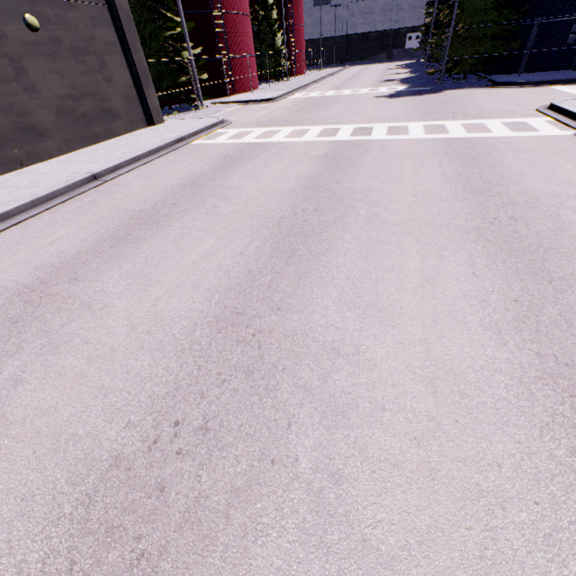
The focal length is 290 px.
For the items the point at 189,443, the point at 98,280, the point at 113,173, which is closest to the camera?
the point at 189,443

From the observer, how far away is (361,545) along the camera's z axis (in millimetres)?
2027

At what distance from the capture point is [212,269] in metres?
4.91

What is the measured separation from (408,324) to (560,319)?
69.4 inches

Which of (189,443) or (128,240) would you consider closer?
(189,443)

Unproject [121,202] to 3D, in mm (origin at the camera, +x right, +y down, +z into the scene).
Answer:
(-4513, -2312, 7828)

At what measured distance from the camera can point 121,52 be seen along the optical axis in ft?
46.3

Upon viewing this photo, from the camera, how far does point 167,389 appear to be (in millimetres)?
3152

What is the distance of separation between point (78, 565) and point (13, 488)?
1.02 metres

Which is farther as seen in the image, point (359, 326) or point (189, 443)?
point (359, 326)

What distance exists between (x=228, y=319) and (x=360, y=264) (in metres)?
2.28

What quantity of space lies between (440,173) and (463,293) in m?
5.02

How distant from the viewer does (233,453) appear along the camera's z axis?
2580 mm

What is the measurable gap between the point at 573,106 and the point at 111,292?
16938 mm

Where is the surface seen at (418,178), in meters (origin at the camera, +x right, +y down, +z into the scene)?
(3.33, -2.80, 7.38)

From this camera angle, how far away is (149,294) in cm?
451

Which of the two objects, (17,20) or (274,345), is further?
(17,20)

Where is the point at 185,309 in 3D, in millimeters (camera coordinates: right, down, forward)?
(-1478, 306, 4168)

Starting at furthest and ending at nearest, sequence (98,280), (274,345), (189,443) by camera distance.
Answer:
(98,280), (274,345), (189,443)

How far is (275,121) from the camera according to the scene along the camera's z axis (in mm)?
15617

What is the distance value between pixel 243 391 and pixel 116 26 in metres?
18.9

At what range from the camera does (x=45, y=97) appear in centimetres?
1127

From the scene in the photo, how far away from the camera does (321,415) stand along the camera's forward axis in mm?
2781
